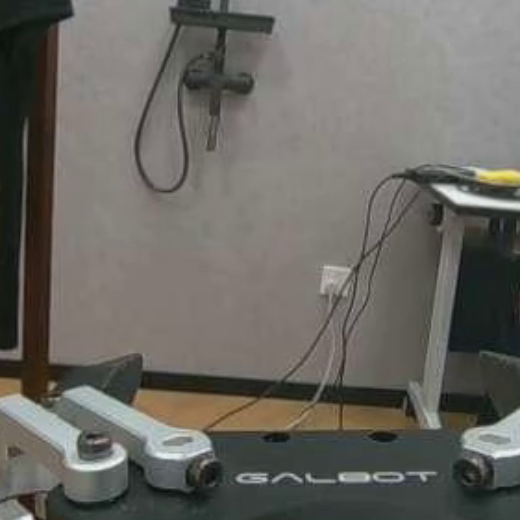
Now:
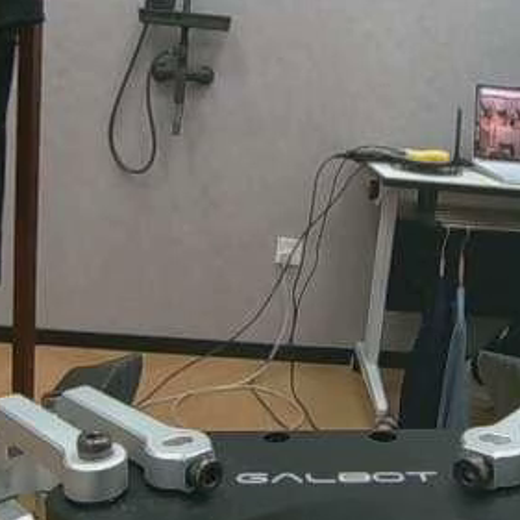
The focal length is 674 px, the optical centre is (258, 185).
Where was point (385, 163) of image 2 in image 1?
[451, 185]
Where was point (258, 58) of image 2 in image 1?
[303, 63]
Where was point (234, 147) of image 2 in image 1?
[275, 163]
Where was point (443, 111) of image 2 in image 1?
[514, 126]
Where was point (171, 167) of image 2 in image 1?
[204, 186]
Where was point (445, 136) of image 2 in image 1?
[517, 153]
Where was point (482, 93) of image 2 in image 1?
out of view
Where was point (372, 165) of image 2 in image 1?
[436, 187]
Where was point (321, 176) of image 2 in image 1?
[376, 199]
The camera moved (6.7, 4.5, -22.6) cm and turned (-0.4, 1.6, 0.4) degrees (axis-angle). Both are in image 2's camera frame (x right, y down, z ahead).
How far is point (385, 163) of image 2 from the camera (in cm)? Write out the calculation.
Match in image 1: (451, 185)
Lens distortion: small
Corrected for the turn = (451, 185) rotated by (0.4, -1.6, -0.4) degrees = (431, 179)
Disparity in x = 431 - 385 = 46 px
Pixels from centre = 431 - 258 = 173 px
Depth = (focal length * move right - pixels from centre * move ahead) / disparity = (674 * 6.7 - 173 * (-22.6)) / 46 = (4515.8 - (-3909.8)) / 46 = 8425.6 / 46 = 183.2 cm
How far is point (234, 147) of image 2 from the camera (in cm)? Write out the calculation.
Match in image 1: (275, 163)
Lens distortion: small
Corrected for the turn = (275, 163) rotated by (0.4, -1.6, -0.4) degrees = (256, 158)
Disparity in x = 256 - 234 = 22 px
Pixels from centre = 256 - 258 = -2 px
Depth = (focal length * move right - pixels from centre * move ahead) / disparity = (674 * 6.7 - (-2) * (-22.6)) / 22 = (4515.8 - 45.2) / 22 = 4470.6 / 22 = 203.2 cm
